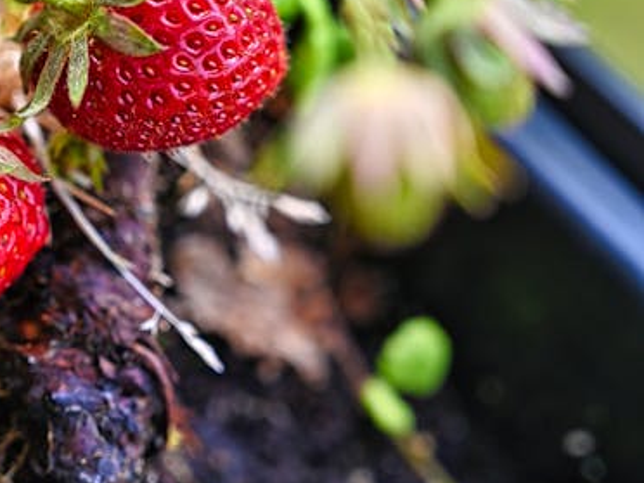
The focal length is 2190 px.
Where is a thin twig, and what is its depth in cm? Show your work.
Location: (120, 260)
Edge pixels: (25, 123), (215, 373)
Span in the image = sqrt((215 - 25)**2 + (373 - 123)**2) = 314 px
Real span ~ 3.8 cm
Distance = focal length * real span / span in the image = 2190 * 3.8 / 314 = 26.5 cm
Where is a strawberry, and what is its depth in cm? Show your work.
Location: (165, 37)
Edge pixels: (23, 40), (283, 37)
Span in the image = sqrt((283 - 23)**2 + (40 - 37)**2) = 260 px
Real span ~ 2.8 cm
Distance = focal length * real span / span in the image = 2190 * 2.8 / 260 = 23.6 cm
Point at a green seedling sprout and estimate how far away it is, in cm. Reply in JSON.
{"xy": [418, 449], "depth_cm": 33.7}
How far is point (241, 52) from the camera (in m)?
0.240
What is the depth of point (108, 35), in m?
0.235
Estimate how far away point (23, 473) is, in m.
0.254
